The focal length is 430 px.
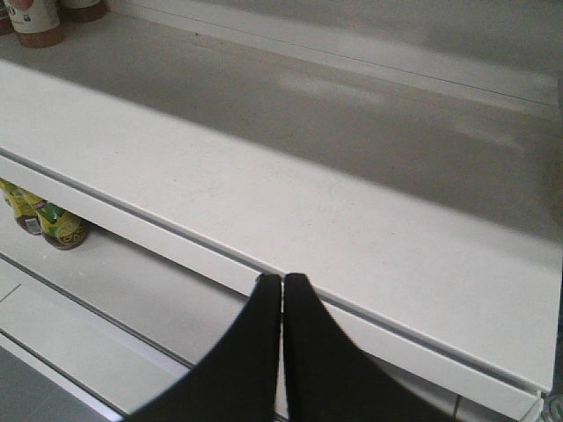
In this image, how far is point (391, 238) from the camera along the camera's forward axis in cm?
37.4

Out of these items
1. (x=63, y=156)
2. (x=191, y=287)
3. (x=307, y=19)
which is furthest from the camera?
(x=191, y=287)

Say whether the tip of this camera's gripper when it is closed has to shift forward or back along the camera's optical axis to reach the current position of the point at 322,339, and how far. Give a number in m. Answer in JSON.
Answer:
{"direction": "back", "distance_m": 0.038}

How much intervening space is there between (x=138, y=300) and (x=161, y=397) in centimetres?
65.3

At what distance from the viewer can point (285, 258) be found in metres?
0.35

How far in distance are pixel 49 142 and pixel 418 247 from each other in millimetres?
390

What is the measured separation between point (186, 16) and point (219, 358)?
0.68 metres

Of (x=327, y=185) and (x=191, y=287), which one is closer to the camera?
(x=327, y=185)

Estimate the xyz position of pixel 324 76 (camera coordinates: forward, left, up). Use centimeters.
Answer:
(59.1, -5.7, 16.8)

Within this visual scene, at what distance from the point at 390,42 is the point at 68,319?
0.61m

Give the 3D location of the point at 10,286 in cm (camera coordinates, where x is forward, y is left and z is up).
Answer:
(71.4, 44.1, -14.1)

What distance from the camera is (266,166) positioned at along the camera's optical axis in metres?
0.45

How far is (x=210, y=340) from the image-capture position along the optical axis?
62.7cm

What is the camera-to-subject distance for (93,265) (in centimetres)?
71.7

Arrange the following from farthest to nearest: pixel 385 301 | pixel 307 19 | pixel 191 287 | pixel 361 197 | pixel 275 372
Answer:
1. pixel 191 287
2. pixel 307 19
3. pixel 361 197
4. pixel 385 301
5. pixel 275 372

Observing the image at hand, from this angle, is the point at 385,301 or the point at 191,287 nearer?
the point at 385,301

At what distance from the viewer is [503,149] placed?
0.47m

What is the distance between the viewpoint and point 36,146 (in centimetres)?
46.4

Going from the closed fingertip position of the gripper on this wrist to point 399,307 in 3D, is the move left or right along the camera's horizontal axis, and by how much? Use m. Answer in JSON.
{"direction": "right", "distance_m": 0.087}

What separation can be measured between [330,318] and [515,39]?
49.4 centimetres

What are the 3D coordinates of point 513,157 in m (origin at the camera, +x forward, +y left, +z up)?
(0.462, -0.244, 0.044)

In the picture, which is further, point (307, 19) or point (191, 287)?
point (191, 287)

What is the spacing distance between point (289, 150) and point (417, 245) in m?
0.17

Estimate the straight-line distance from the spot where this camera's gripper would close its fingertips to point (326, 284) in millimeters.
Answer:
223

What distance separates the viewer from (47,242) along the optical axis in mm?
726

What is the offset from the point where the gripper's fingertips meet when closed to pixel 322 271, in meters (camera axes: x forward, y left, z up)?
(0.227, -0.032, -0.027)

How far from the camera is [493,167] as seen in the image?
450 millimetres
